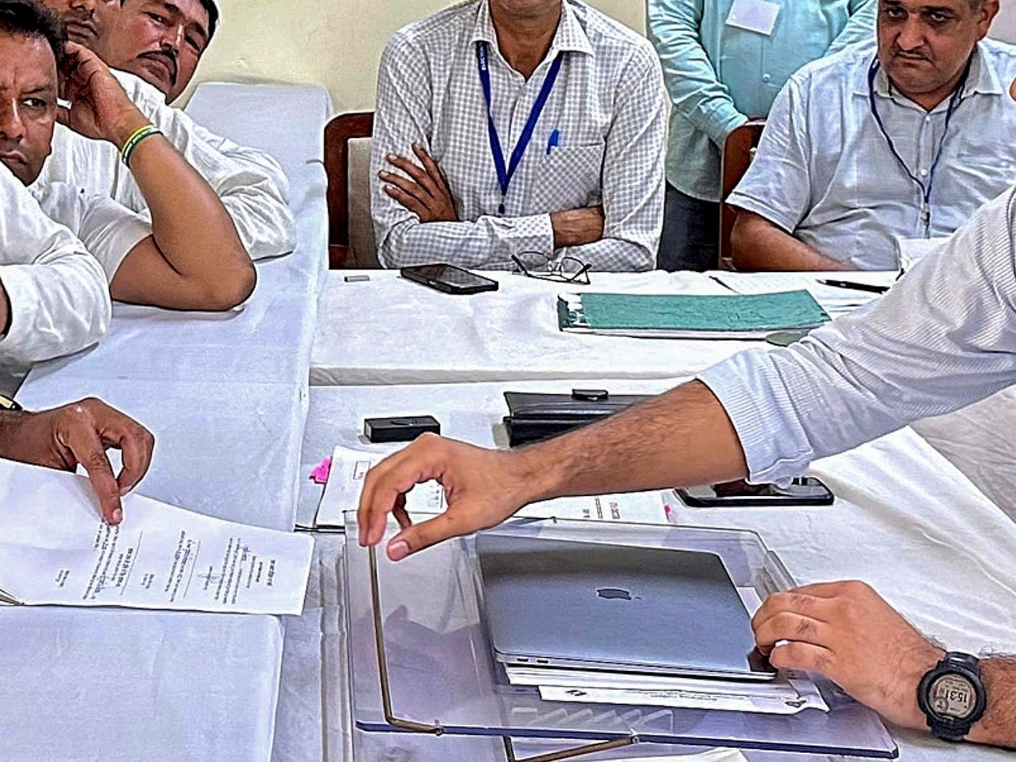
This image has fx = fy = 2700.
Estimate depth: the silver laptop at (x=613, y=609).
1831 millimetres
